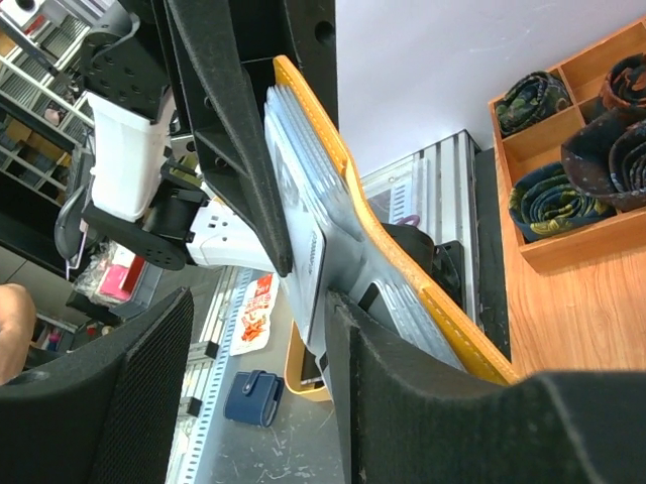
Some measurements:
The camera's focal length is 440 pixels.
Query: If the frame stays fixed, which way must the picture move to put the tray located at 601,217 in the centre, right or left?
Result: left
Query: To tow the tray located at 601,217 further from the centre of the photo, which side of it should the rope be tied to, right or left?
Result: right
